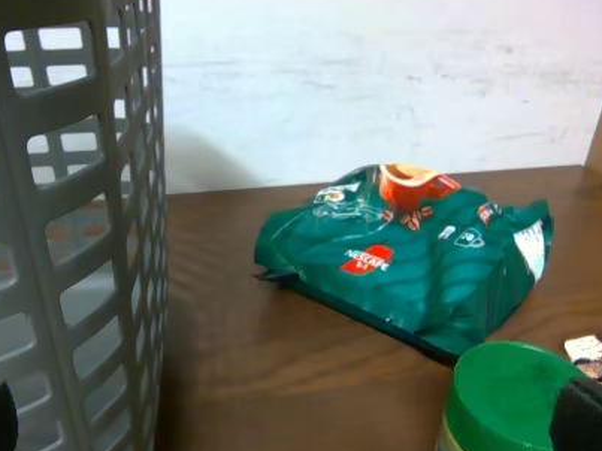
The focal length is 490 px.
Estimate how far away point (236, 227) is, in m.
0.539
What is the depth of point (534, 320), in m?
0.395
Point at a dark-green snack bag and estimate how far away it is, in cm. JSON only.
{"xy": [399, 248], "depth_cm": 37.2}
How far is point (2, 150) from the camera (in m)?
0.112
